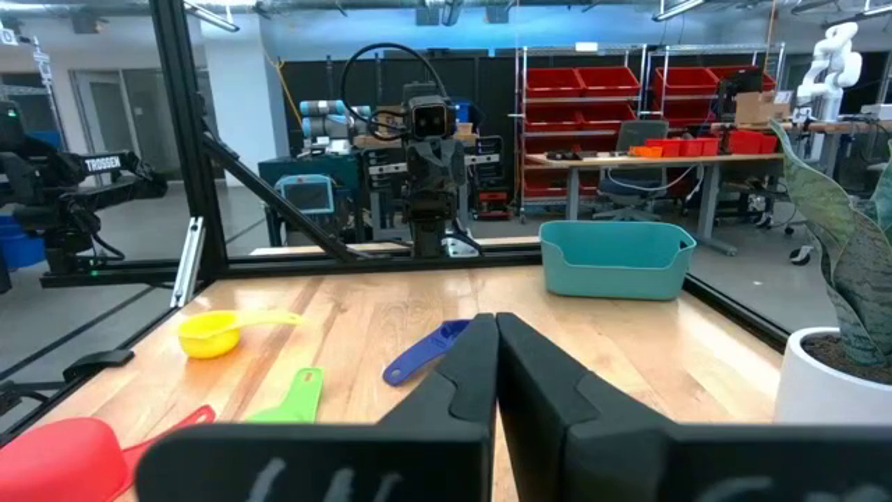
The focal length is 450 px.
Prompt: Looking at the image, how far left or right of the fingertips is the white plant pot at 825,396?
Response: I'd say 251 millimeters right.

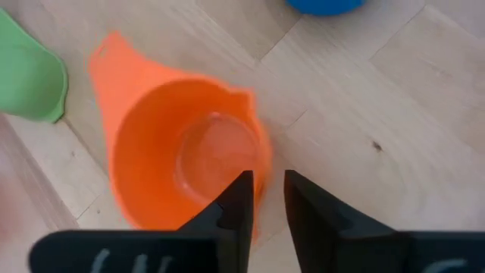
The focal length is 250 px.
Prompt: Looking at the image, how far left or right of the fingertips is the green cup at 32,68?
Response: I'd say 170 millimeters left.

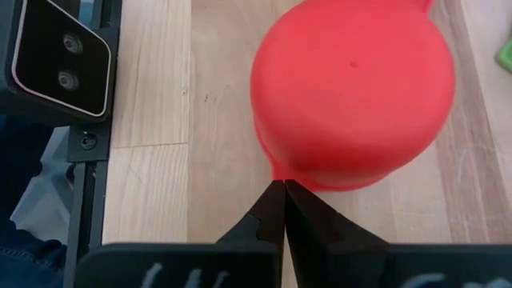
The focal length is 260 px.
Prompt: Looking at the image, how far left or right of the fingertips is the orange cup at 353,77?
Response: I'd say 17 millimeters right.

